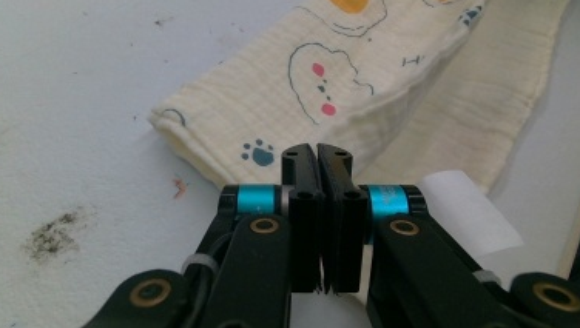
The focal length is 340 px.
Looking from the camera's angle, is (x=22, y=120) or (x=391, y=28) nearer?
(x=22, y=120)

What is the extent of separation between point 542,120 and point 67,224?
245mm

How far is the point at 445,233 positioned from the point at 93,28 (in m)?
0.25

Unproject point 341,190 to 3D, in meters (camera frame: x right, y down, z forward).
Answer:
(0.012, 0.006, 0.082)

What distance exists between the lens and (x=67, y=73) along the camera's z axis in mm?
199

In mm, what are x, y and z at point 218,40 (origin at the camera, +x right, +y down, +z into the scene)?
(-48, -82, 219)

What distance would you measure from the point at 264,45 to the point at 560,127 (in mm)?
167

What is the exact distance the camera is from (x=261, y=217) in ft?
0.25

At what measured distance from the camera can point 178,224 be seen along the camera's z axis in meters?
0.15

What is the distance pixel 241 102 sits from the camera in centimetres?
16.6

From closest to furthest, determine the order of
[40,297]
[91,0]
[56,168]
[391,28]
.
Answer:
1. [40,297]
2. [56,168]
3. [391,28]
4. [91,0]

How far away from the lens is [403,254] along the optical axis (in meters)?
0.06

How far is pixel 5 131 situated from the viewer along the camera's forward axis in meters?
0.17

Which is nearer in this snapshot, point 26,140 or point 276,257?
point 276,257

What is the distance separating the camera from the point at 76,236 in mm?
142

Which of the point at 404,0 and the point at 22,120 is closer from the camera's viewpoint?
the point at 22,120

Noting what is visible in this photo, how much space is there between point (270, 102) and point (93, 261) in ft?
0.35

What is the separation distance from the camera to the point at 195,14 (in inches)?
9.29

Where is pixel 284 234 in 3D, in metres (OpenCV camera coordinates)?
(-0.001, 0.015, 0.069)

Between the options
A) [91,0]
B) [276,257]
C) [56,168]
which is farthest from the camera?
[91,0]

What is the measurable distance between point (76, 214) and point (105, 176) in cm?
2.2

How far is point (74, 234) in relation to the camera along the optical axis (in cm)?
14.2

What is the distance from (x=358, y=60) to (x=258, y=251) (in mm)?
170
